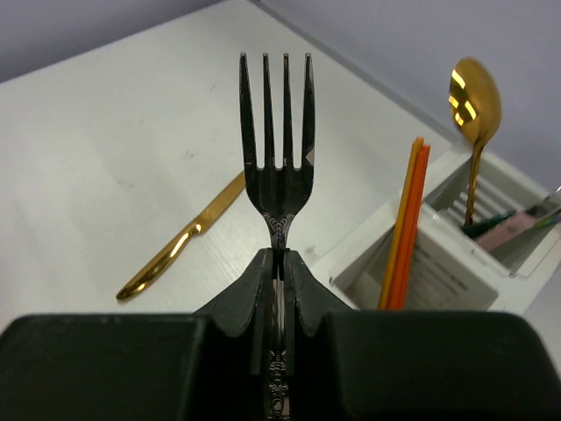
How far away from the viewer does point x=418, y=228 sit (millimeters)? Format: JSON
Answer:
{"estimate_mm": 231}
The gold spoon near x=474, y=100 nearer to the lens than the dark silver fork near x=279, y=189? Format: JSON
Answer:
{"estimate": false}
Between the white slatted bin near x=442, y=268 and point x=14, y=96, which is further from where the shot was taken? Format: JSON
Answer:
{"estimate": "point x=14, y=96"}
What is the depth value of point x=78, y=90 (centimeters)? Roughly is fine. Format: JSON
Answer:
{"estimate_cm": 49}
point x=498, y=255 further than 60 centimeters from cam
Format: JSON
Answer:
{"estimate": false}
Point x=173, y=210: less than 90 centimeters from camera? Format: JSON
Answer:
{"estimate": true}
